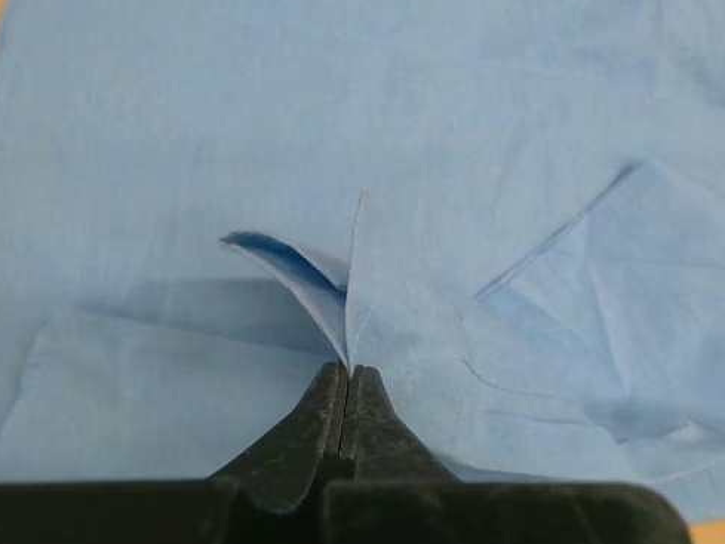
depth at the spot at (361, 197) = 27.1 centimeters
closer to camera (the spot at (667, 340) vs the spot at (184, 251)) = The spot at (184, 251)
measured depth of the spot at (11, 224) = 22.2 centimeters
